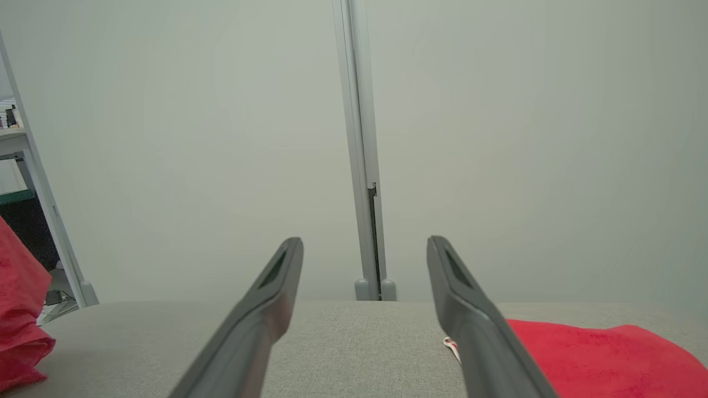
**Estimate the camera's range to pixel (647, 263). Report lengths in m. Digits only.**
0.666

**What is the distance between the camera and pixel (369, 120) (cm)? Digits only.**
71.7

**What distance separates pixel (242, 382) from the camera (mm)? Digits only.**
60

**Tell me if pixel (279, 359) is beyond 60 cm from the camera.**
No.

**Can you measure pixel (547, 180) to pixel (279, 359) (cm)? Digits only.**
64.7

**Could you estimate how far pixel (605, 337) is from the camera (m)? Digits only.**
0.286

